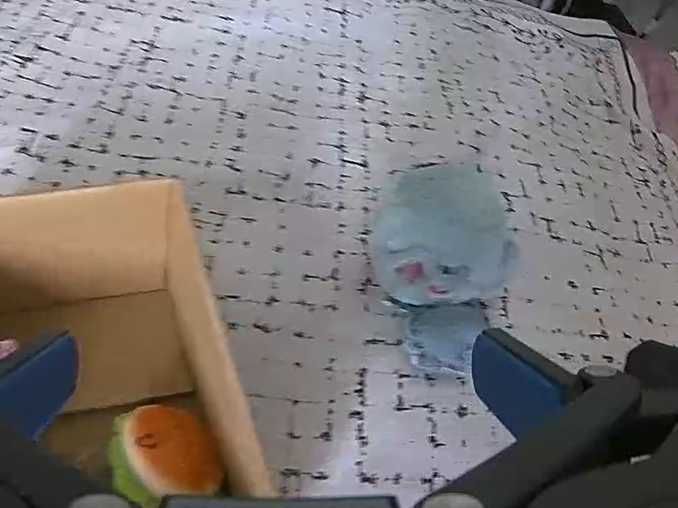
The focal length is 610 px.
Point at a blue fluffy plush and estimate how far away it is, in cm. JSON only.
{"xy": [439, 236], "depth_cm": 34.3}
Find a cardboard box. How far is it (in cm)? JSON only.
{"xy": [105, 265], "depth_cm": 31.9}
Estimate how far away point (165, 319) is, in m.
0.34
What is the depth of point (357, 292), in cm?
38.1
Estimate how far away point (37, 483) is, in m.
0.06
